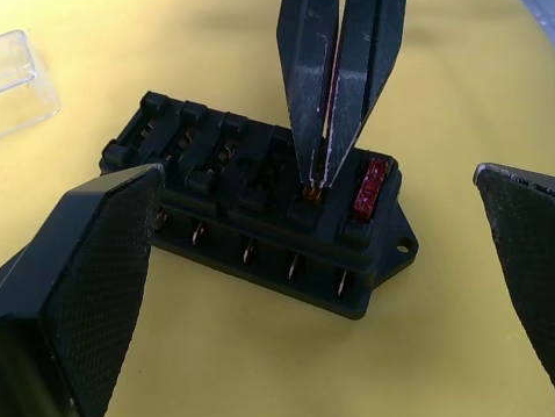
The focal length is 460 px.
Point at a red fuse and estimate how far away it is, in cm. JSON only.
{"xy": [373, 181], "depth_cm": 12.4}
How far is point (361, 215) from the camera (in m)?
0.121
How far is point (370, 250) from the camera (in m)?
0.119
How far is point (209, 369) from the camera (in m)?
0.125
